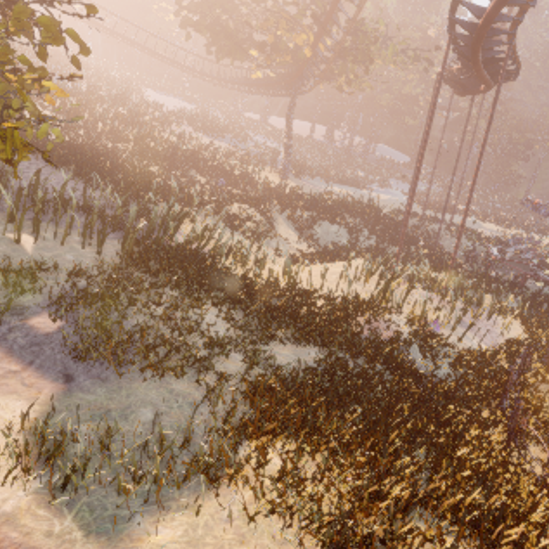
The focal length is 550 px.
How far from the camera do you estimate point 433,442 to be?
34.1 ft

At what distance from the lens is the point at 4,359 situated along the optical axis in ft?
27.5

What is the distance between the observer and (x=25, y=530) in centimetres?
536

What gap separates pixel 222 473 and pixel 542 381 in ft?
38.5

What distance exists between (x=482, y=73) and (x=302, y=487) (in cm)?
1844

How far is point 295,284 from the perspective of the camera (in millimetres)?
16551

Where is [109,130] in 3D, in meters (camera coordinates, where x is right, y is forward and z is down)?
(-8.55, 31.76, -7.74)

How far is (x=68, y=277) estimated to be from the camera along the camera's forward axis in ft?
36.6

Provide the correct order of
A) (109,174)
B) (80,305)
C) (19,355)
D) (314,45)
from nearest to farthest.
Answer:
1. (19,355)
2. (80,305)
3. (109,174)
4. (314,45)

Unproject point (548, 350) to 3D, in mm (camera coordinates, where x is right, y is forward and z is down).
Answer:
(7984, 15031, 2220)

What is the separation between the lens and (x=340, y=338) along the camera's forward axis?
12.5 meters

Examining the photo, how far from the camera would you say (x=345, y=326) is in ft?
44.1

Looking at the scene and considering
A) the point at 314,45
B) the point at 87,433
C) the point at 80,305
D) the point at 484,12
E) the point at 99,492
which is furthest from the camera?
the point at 314,45

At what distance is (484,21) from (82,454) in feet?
52.5

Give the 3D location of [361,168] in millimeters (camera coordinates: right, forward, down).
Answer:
(12409, 75538, -14510)

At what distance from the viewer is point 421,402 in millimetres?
11554

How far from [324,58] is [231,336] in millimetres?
29318

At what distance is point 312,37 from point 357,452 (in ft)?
107

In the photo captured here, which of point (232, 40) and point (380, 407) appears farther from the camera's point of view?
point (232, 40)

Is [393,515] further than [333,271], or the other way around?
[333,271]

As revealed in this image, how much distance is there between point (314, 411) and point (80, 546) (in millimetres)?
4042

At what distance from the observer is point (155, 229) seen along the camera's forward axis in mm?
16226

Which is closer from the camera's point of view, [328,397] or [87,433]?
[87,433]
